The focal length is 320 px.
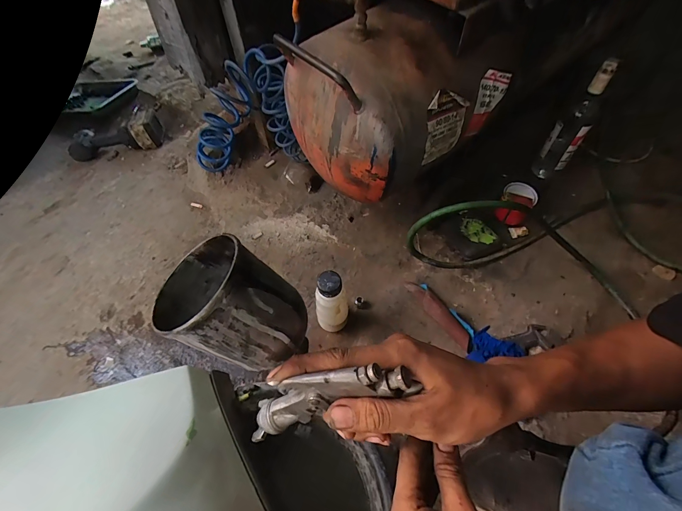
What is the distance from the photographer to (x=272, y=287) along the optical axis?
23.1 centimetres

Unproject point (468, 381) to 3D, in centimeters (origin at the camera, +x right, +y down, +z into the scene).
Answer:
(9.1, 9.0, 23.2)

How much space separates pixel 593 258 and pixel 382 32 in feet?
2.15

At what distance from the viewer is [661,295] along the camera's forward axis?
2.154 ft

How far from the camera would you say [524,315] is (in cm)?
65.3

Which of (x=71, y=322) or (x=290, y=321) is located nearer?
(x=290, y=321)

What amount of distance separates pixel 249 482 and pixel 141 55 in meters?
2.04

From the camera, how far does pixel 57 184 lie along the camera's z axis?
963 millimetres

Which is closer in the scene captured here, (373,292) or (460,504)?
(460,504)

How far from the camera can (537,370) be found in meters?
0.26

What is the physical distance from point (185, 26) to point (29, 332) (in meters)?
0.72

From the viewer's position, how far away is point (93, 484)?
27.2cm

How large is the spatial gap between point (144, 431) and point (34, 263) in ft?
2.43

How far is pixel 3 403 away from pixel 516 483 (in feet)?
2.96

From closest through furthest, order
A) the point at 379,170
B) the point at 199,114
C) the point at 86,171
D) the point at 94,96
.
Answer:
the point at 379,170 < the point at 86,171 < the point at 199,114 < the point at 94,96

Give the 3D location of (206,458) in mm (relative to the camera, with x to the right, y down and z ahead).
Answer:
(-126, 190, 305)

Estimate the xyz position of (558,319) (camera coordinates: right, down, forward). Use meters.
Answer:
(0.429, 0.127, 0.641)

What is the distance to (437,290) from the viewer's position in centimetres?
72.4

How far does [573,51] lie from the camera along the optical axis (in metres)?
0.66

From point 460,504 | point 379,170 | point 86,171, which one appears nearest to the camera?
point 460,504

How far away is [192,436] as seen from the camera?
1.021 ft

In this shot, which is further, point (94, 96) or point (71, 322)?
point (94, 96)

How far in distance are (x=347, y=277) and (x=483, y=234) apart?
1.046 feet
